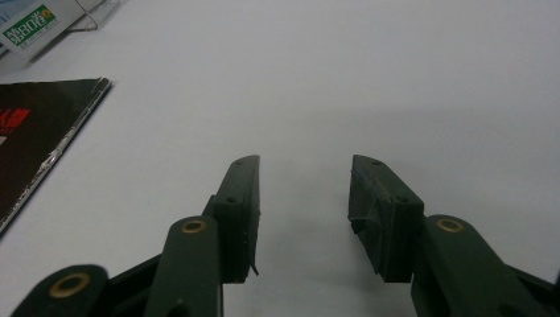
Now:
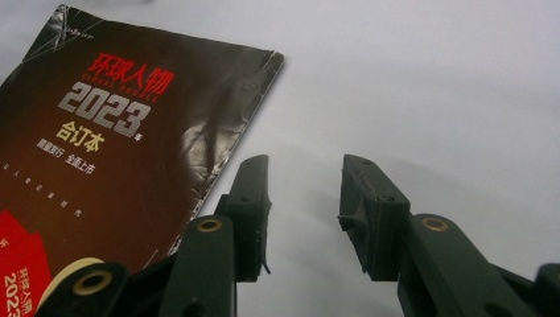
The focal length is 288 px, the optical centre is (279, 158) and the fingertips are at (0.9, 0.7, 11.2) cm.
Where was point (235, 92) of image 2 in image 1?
[71, 111]
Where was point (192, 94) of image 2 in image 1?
[40, 120]
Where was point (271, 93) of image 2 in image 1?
[99, 107]
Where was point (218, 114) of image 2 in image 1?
[56, 129]
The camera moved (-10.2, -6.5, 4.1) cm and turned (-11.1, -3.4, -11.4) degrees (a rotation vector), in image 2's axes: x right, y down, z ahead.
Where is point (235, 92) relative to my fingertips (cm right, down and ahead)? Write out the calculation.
In image 1: (71, 111)
Lens distortion: small
Corrected for the turn = (71, 111) rotated by (11.1, 3.4, 11.4) degrees = (103, 14)
Disparity in x = 103 - 235 = -132 px
Pixels from centre = 103 - 279 = -176 px
Depth = (focal length * move right - pixels from centre * move ahead) / disparity = (288 * (-10.2) - (-176) * 4.1) / (-132) = (-2937.6 - (-721.6)) / (-132) = -2216 / (-132) = 16.8 cm
Right of the camera = (x - centre x) * depth / focal length = (235 - 279) * 16.8 / 288 = -2.6 cm
Down from the camera = (y - centre y) * depth / focal length = (92 - 158) * 16.8 / 288 = -3.8 cm
Offset = (right, down, depth) - fingertips = (-2.6, -3.8, 16.8) - (0.9, 0.7, 11.2) = (-3.5, -4.5, 5.6) cm
If I closed now, would that point be between the fingertips? no
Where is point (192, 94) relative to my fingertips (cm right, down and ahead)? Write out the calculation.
In image 1: (40, 120)
Lens distortion: small
Corrected for the turn = (40, 120) rotated by (11.1, 3.4, 11.4) degrees = (72, 18)
Disparity in x = 72 - 192 = -120 px
Pixels from centre = 72 - 279 = -207 px
Depth = (focal length * move right - pixels from centre * move ahead) / disparity = (288 * (-10.2) - (-207) * 4.1) / (-120) = (-2937.6 - (-848.7)) / (-120) = -2088.9 / (-120) = 17.4 cm
Right of the camera = (x - centre x) * depth / focal length = (192 - 279) * 17.4 / 288 = -5.3 cm
Down from the camera = (y - centre y) * depth / focal length = (94 - 158) * 17.4 / 288 = -3.9 cm
Offset = (right, down, depth) - fingertips = (-5.3, -3.9, 17.4) - (0.9, 0.7, 11.2) = (-6.2, -4.6, 6.2) cm
If I closed now, would that point be between the fingertips? no
